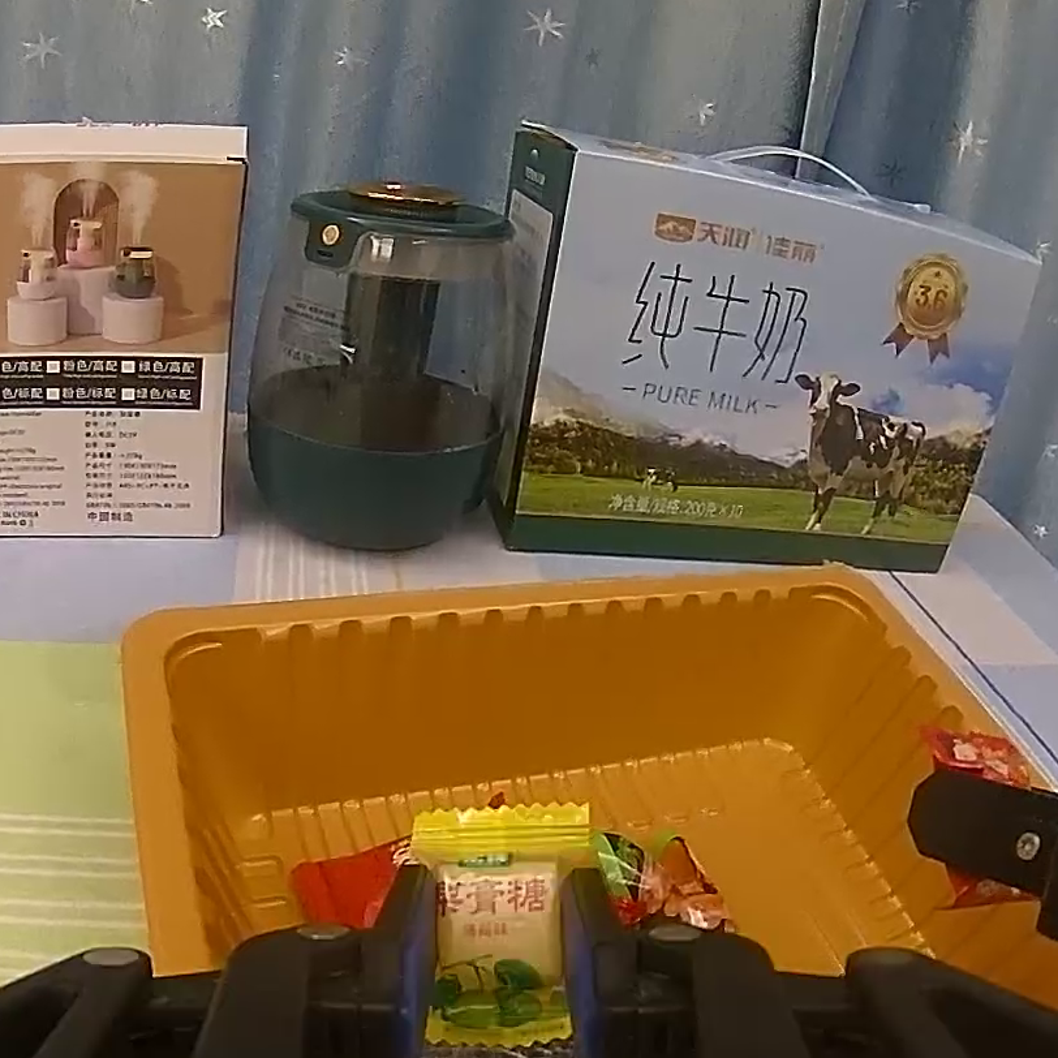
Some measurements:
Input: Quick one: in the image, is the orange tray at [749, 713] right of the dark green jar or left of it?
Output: right
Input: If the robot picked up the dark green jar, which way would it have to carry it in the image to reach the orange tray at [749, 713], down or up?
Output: down
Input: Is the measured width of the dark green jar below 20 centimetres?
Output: yes
